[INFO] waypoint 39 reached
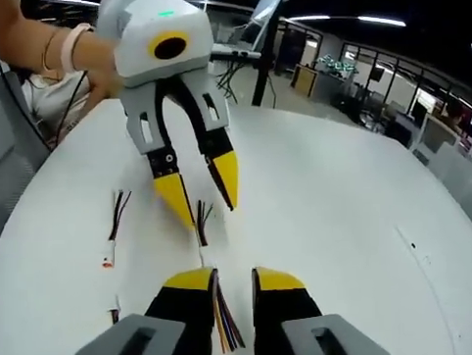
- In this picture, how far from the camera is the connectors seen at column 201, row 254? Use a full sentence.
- The connectors seen at column 201, row 254 have a depth from the camera of 0.178 metres.
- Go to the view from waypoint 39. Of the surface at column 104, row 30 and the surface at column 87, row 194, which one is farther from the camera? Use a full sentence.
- Of the surface at column 87, row 194 and the surface at column 104, row 30, the more distant from the viewpoint is the surface at column 87, row 194.
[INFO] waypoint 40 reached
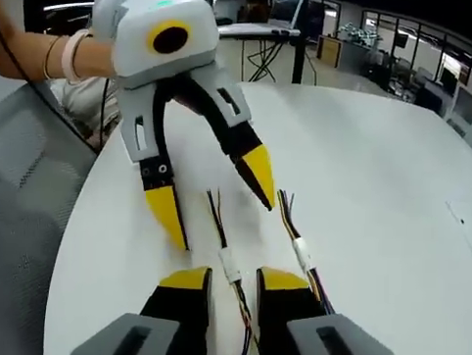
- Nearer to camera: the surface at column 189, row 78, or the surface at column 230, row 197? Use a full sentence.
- When the surface at column 189, row 78 and the surface at column 230, row 197 are compared by distance to the camera, the closer is the surface at column 189, row 78.
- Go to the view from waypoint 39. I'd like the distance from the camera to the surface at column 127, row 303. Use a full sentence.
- In camera coordinates, the surface at column 127, row 303 has a depth of 0.126 metres.
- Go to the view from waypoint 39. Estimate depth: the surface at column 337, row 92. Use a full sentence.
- The picture puts the surface at column 337, row 92 at a depth of 4.216 metres.
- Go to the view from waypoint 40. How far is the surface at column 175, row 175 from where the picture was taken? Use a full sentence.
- The camera's distance to the surface at column 175, row 175 comes out to 0.247 metres.
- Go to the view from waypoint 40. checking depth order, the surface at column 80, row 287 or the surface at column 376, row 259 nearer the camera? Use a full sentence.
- Between the surface at column 80, row 287 and the surface at column 376, row 259, the one closer to the camera is the surface at column 80, row 287.
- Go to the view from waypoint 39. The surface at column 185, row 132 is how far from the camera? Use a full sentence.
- The surface at column 185, row 132 has a depth from the camera of 0.368 metres.
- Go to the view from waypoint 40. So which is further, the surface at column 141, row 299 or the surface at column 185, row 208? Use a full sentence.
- Out of the surface at column 141, row 299 and the surface at column 185, row 208, the one further from the camera is the surface at column 185, row 208.
